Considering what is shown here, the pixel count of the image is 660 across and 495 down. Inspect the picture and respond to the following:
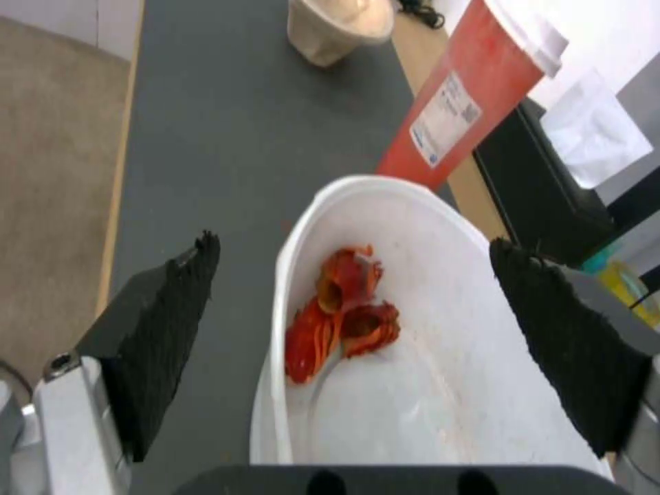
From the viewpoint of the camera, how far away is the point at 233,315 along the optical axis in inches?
9.17

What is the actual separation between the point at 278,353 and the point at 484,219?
17.38 inches

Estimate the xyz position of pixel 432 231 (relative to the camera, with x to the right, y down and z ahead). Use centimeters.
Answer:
(7.9, -0.9, 25.5)

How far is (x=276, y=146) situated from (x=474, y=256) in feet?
0.652

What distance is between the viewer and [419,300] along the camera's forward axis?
273mm

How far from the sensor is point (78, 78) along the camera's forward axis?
113.0 centimetres

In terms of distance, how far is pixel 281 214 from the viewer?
29.6 centimetres

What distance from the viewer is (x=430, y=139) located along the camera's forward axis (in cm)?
31.1

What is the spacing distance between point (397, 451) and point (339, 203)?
150mm

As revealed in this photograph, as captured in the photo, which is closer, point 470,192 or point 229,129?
point 229,129

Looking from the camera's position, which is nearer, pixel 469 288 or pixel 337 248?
pixel 337 248

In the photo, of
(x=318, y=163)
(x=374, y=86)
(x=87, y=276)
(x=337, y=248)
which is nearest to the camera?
(x=337, y=248)

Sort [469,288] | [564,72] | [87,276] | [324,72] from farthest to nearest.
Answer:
[87,276] > [564,72] > [324,72] > [469,288]

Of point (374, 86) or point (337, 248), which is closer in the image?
point (337, 248)

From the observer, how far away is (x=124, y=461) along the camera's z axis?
7.3 cm

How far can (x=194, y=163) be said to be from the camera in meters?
0.272

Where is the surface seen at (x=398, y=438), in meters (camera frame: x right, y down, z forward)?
(0.053, 0.110, 0.255)

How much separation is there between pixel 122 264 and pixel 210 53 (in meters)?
0.208

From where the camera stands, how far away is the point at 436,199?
0.249 meters

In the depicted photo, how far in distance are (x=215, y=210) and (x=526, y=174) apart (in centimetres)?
45.8

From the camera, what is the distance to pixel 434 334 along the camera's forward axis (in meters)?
0.276

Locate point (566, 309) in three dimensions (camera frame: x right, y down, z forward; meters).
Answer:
(0.064, 0.013, 0.089)
